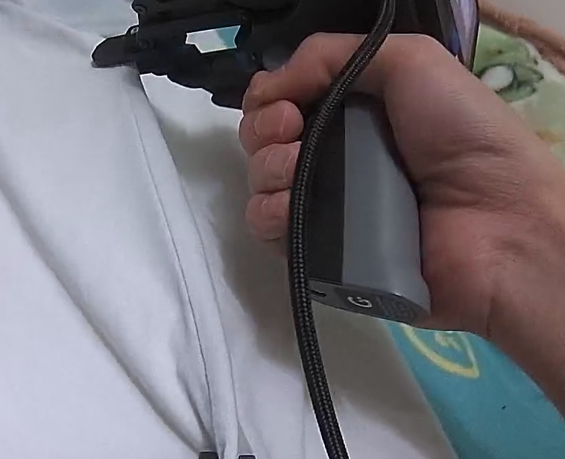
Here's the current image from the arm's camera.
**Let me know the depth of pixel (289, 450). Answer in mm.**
I'd say 184 mm.

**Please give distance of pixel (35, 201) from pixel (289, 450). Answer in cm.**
Somewhere around 13.8 cm.

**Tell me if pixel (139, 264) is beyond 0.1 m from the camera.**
yes

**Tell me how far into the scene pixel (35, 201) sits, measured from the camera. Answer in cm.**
I'd estimate 20.8 cm.

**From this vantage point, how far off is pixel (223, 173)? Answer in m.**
It's roughly 0.295 m from the lens.

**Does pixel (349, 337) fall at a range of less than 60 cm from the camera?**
yes

